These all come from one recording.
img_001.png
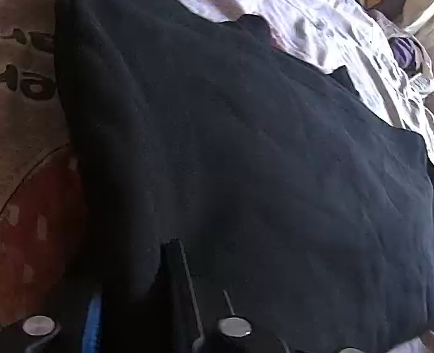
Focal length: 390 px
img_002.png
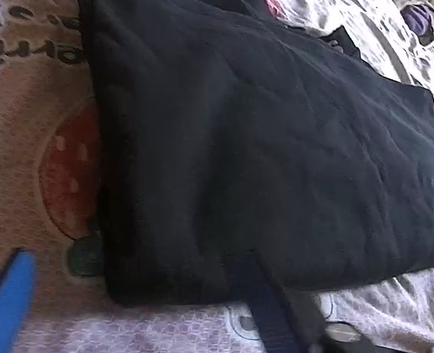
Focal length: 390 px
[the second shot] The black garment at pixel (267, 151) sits two hundred one millimetres from the camera.
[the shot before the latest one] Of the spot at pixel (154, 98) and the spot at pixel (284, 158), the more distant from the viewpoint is the spot at pixel (284, 158).
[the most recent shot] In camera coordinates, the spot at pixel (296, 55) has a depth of two hundred seventy-nine millimetres.
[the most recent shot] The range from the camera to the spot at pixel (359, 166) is two hundred forty millimetres.
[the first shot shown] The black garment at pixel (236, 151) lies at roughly one hundred seventy-seven millimetres from the camera.
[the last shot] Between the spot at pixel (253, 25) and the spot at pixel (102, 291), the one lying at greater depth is the spot at pixel (253, 25).
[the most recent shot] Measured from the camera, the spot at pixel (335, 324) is eighty-seven millimetres away.
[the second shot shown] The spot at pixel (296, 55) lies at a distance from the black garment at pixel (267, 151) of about one hundred fifteen millimetres.
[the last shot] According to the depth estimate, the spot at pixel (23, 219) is one hundred thirty-nine millimetres from the camera.
